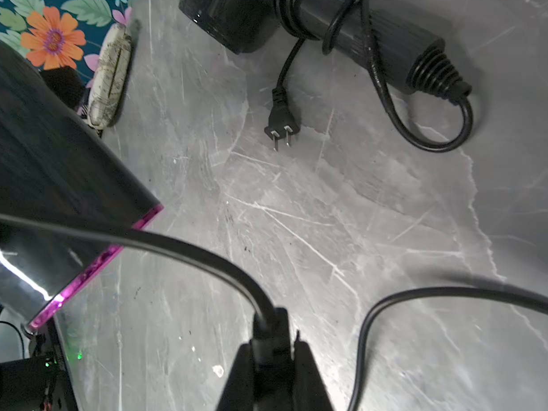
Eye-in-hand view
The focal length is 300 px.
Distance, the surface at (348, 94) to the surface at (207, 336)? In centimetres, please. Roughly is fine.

23 centimetres

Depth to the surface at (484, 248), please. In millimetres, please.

166 millimetres

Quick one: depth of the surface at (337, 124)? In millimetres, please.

228 millimetres

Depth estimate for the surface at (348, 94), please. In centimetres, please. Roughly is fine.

23 centimetres

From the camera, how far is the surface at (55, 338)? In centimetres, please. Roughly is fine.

46 centimetres

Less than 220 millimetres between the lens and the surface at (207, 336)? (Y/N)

N

